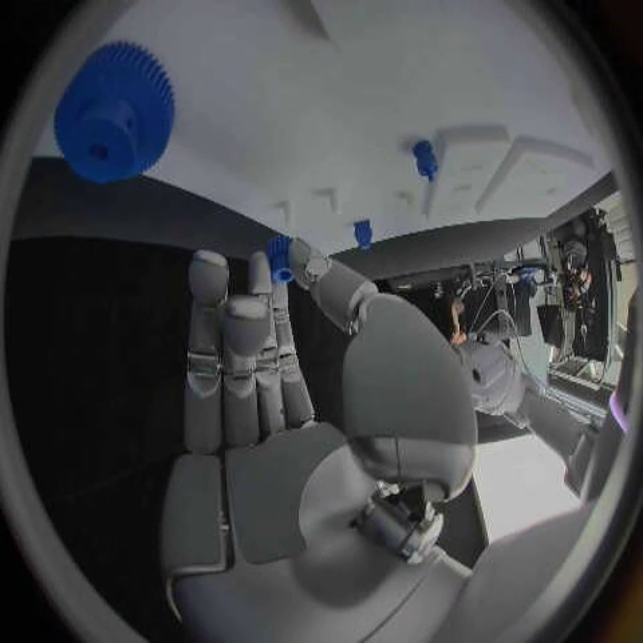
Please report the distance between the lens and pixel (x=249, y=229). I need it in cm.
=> Roughly 19.3 cm
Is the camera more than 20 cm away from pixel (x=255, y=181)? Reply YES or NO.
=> NO
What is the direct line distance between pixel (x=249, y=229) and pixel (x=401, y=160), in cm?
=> Roughly 16.6 cm
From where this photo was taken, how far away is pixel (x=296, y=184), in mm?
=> Roughly 121 mm
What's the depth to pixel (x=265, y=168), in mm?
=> Roughly 100 mm
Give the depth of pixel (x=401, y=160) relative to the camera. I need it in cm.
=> Roughly 10.0 cm
